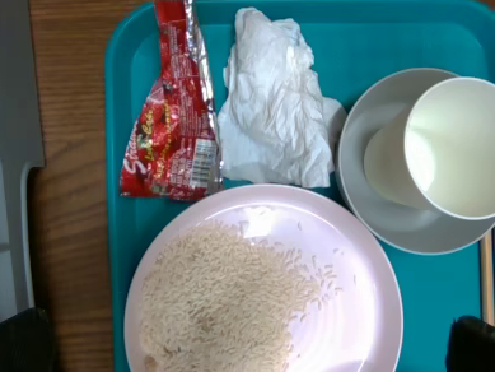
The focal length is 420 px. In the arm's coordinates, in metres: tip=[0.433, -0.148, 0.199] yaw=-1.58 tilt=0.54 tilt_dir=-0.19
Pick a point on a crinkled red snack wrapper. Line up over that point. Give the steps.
Crinkled red snack wrapper: pixel (169, 170)
Where the gripper would land: (220, 255)
Error right in the image ≈ -0.035 m
Error up in the image ≈ 0.058 m
Image right, in the arm's axes = (cos(yaw), sin(yaw)) = (cos(-1.58), sin(-1.58)) = (-0.009, -1.000)
Image up, in the arm's axes = (-sin(yaw), cos(yaw)) = (1.000, -0.009)
Move = error right · image right + error up · image up = -0.035 · (-0.009, -1.000) + 0.058 · (1.000, -0.009) = (0.058, 0.034) m
New position = tip + move = (0.433, -0.148) + (0.058, 0.034) = (0.491, -0.114) m
Distance to move = √(0.058² + 0.034²) = 0.067 m
Lined up to begin with (within 0.02 m)? 0.067 ≥ 0.02, so no
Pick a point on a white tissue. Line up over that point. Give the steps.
White tissue: pixel (280, 121)
Where the gripper would land: (220, 255)
Error right in the image ≈ 0.038 m
Error up in the image ≈ 0.089 m
Image right, in the arm's axes = (cos(yaw), sin(yaw)) = (cos(-1.58), sin(-1.58)) = (-0.009, -1.000)
Image up, in the arm's axes = (-sin(yaw), cos(yaw)) = (1.000, -0.009)
Move = error right · image right + error up · image up = 0.038 · (-0.009, -1.000) + 0.089 · (1.000, -0.009) = (0.089, -0.039) m
New position = tip + move = (0.433, -0.148) + (0.089, -0.039) = (0.522, -0.187) m
Distance to move = √(0.089² + (-0.039)²) = 0.097 m
Lined up to begin with (within 0.02 m)? 0.097 ≥ 0.02, so no
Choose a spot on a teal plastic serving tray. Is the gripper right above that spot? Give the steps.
Teal plastic serving tray: pixel (376, 36)
Where the gripper would land: (220, 255)
Error right in the image ≈ 0.116 m
Error up in the image ≈ 0.163 m
Image right, in the arm's axes = (cos(yaw), sin(yaw)) = (cos(-1.58), sin(-1.58)) = (-0.009, -1.000)
Image up, in the arm's axes = (-sin(yaw), cos(yaw)) = (1.000, -0.009)
Move = error right · image right + error up · image up = 0.116 · (-0.009, -1.000) + 0.163 · (1.000, -0.009) = (0.162, -0.117) m
New position = tip + move = (0.433, -0.148) + (0.162, -0.117) = (0.595, -0.265) m
Distance to move = √(0.162² + (-0.117)²) = 0.200 m
Lined up (within 0.02 m)? 0.200 ≥ 0.02, so no
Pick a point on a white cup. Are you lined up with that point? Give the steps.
White cup: pixel (449, 157)
Where the gripper would land: (220, 255)
Error right in the image ≈ 0.154 m
Error up in the image ≈ 0.068 m
Image right, in the arm's axes = (cos(yaw), sin(yaw)) = (cos(-1.58), sin(-1.58)) = (-0.009, -1.000)
Image up, in the arm's axes = (-sin(yaw), cos(yaw)) = (1.000, -0.009)
Move = error right · image right + error up · image up = 0.154 · (-0.009, -1.000) + 0.068 · (1.000, -0.009) = (0.067, -0.155) m
New position = tip + move = (0.433, -0.148) + (0.067, -0.155) = (0.500, -0.303) m
Distance to move = √(0.067² + (-0.155)²) = 0.169 m
Lined up (within 0.02 m)? 0.169 ≥ 0.02, so no
